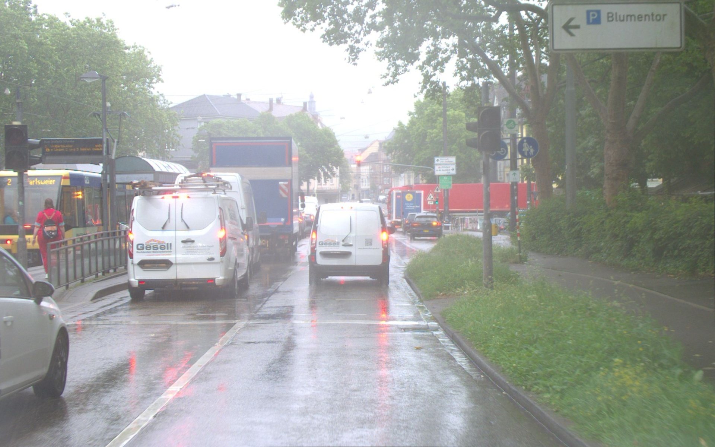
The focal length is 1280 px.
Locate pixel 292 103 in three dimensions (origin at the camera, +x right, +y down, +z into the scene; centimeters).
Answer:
(-193, -354, 3928)

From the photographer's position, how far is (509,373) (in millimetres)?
12401

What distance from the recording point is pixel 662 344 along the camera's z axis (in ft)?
39.6

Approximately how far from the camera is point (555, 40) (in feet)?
57.2

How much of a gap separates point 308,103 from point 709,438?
3238 centimetres

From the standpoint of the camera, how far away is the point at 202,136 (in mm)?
39254

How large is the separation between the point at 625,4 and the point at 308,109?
22384 millimetres

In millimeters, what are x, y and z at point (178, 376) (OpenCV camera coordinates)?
(-3155, 2799, 22781)

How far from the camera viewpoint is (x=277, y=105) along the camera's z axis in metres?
39.2

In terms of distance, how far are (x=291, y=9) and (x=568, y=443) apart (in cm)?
3289

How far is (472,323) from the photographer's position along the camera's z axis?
1721 centimetres

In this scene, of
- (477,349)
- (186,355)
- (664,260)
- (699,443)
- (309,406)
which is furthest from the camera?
(309,406)

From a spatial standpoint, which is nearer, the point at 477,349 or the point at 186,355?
the point at 477,349

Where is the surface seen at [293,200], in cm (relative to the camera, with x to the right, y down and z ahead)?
(-190, -55, 3931)

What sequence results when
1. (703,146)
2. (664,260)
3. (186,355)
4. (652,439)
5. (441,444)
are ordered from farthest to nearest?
1. (664,260)
2. (186,355)
3. (703,146)
4. (441,444)
5. (652,439)

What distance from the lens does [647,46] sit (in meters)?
17.4

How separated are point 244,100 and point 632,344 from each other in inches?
1152

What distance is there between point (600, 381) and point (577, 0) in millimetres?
8534

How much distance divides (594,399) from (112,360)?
22.8ft

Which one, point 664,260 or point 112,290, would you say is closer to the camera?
point 112,290

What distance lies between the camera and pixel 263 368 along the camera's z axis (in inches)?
1540

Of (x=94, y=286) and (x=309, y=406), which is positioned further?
(x=309, y=406)

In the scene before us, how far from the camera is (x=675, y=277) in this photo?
1008 inches
